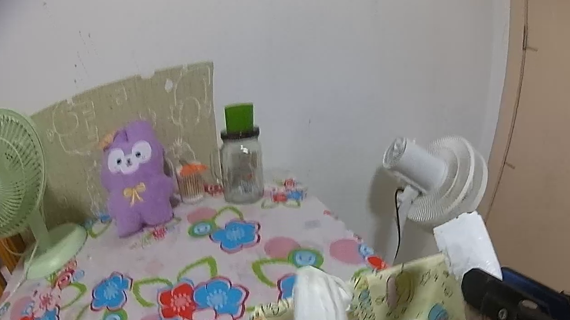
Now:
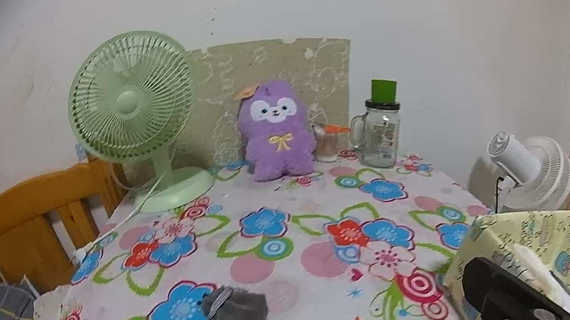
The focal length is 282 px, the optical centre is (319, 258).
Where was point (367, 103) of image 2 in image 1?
[223, 135]
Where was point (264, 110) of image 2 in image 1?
[119, 160]
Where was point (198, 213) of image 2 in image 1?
[65, 281]
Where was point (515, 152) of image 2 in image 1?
[413, 159]
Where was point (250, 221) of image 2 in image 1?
[100, 291]
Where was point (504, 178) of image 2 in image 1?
[404, 189]
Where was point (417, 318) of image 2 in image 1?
out of view
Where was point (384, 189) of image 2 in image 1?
[236, 234]
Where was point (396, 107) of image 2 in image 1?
[255, 133]
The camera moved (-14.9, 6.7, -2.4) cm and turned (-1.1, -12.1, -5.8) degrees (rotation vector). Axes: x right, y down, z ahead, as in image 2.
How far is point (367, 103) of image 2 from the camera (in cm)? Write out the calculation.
In image 1: (223, 135)
Lens distortion: too large to triangulate
Estimated depth ~ 49.0 cm
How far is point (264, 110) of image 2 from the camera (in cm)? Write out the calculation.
In image 1: (119, 160)
Lens distortion: too large to triangulate
Estimated depth ~ 48.1 cm
